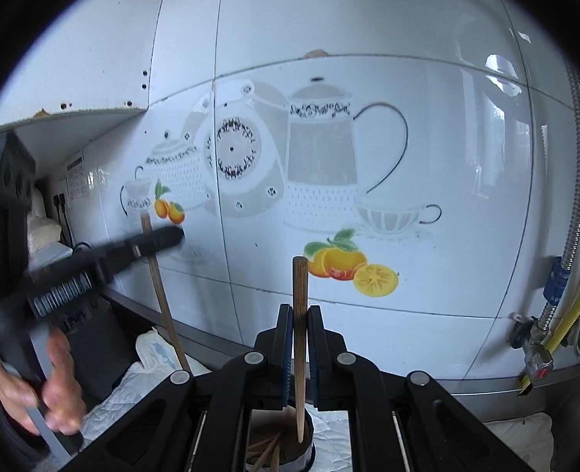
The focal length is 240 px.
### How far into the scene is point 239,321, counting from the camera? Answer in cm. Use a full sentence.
Point 239,321 appears at a camera distance of 31.9 cm.

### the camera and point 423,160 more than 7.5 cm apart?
Yes

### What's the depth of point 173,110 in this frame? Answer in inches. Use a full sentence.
In this image, the depth of point 173,110 is roughly 9.8 in.

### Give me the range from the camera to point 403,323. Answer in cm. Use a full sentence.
The range from the camera to point 403,323 is 22.9 cm.

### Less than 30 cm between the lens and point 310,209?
Yes

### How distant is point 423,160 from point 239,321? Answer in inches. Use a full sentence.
The actual distance between point 239,321 and point 423,160 is close to 11.9 in.

